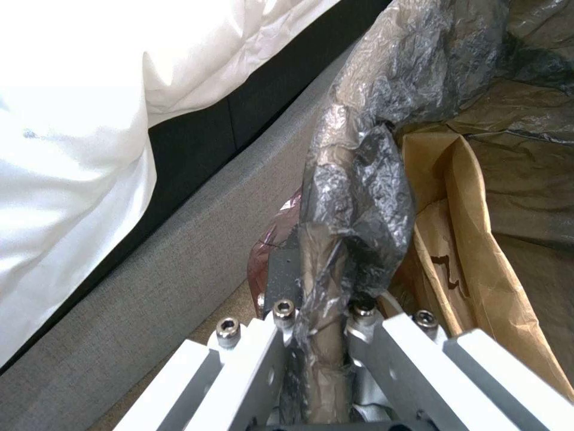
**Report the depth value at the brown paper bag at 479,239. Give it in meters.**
0.166 m.

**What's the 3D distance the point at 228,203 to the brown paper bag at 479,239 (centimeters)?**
About 44.4 cm, straight-line.

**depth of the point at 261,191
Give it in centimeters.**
Around 63.3 cm.

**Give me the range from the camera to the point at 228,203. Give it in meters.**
It's roughly 0.551 m from the lens.

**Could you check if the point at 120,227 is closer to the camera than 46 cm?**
yep

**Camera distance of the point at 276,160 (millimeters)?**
The camera is 647 mm from the point at 276,160.

